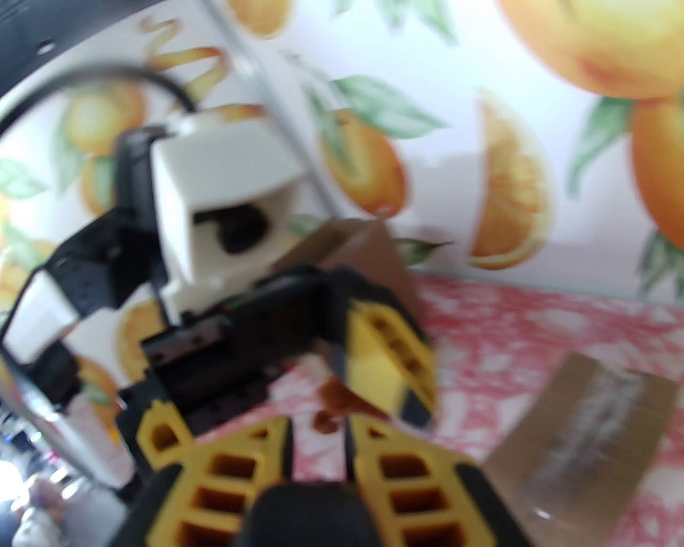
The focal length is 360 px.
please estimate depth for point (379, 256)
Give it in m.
0.573 metres
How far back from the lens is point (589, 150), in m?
0.346 metres
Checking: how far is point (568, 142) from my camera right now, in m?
0.369 metres
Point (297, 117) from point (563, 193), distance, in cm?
64.1 centimetres
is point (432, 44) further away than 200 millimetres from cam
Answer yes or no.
Yes
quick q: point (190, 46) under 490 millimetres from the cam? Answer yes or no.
No
